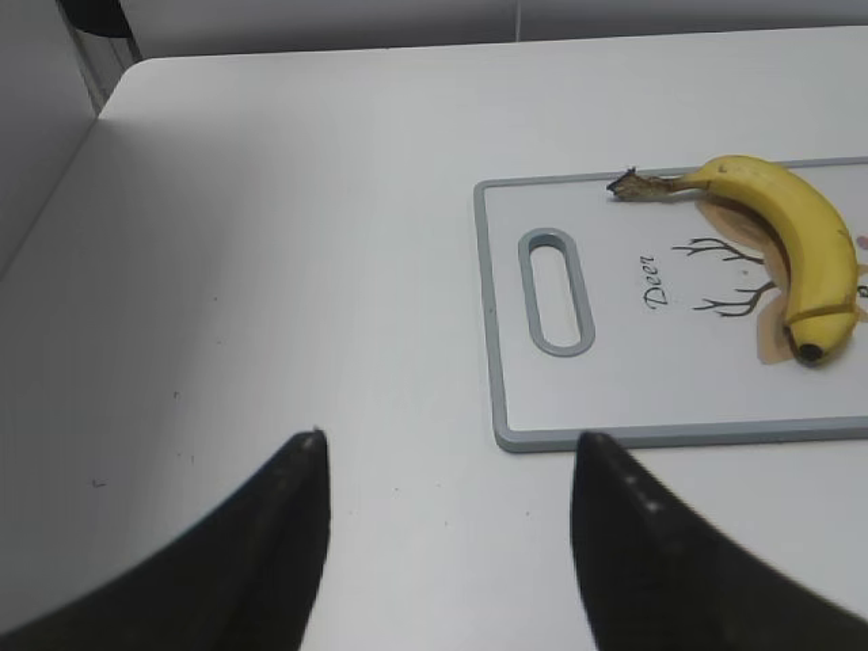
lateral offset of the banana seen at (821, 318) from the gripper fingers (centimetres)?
21.8 to the right
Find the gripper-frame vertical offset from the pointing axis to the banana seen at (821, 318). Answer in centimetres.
7.1 down
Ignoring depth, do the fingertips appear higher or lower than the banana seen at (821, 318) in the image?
lower
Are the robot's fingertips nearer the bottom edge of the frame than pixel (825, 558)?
no
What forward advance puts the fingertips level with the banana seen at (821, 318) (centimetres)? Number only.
26.1
